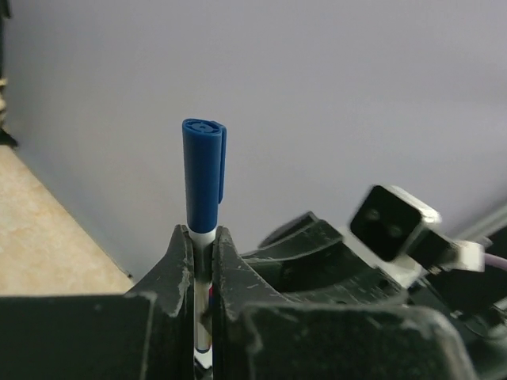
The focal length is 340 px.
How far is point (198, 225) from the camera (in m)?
0.124
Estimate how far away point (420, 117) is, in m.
0.659
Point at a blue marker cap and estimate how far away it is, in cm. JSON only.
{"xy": [205, 134], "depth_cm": 10.1}
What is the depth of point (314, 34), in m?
0.654
